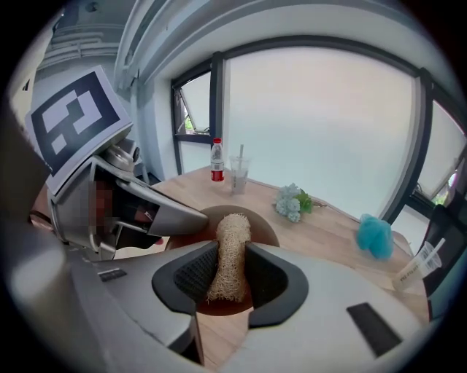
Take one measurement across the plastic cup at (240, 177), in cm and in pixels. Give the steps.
Real size: about 15.7 cm
Endpoints: (240, 156), (240, 194)
Apparent size = 194 - 156 = 38 px
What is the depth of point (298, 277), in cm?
4.4
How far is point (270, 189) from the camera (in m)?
0.526
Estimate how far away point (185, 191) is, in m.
0.473
